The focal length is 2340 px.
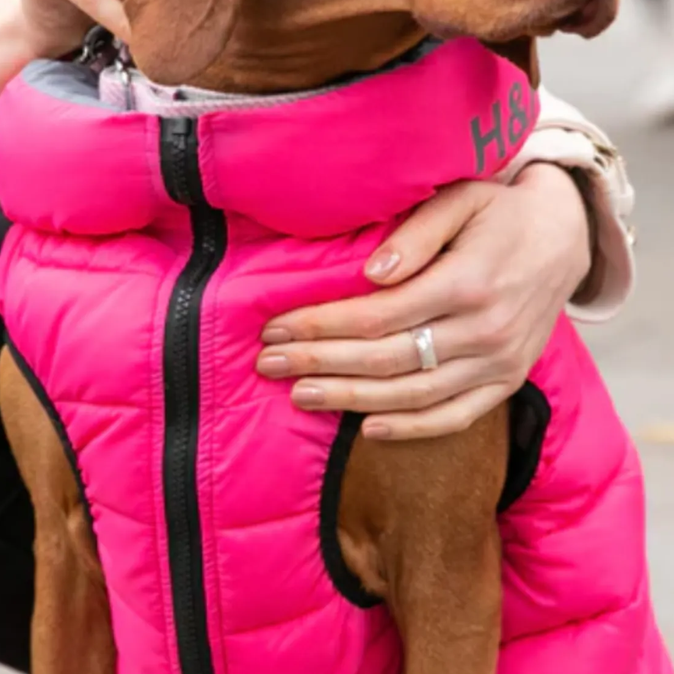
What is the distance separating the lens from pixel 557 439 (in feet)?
7.25

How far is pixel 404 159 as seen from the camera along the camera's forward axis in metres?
2.09

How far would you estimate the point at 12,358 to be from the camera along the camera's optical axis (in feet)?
7.30

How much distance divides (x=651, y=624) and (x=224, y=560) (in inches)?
19.7

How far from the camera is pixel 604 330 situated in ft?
17.9

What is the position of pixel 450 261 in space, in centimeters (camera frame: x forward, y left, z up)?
(216, -11, 7)

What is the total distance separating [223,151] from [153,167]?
0.22ft

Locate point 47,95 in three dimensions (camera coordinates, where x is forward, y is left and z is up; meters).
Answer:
(2.13, 0.26, 0.22)

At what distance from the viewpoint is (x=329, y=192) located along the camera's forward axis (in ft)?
6.78

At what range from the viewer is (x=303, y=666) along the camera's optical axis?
7.11 ft

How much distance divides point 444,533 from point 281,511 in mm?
151

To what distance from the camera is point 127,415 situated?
6.89 feet

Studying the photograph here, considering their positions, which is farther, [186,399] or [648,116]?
[648,116]

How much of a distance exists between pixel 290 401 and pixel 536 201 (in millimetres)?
342

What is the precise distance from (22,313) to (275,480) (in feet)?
0.93

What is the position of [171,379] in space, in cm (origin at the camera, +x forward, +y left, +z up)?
(209, 15, -4)

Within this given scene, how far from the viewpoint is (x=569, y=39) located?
371 inches

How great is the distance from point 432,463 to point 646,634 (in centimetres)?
36

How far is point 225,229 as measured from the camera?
212 centimetres

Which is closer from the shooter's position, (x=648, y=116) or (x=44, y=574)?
(x=44, y=574)

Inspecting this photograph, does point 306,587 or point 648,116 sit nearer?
point 306,587
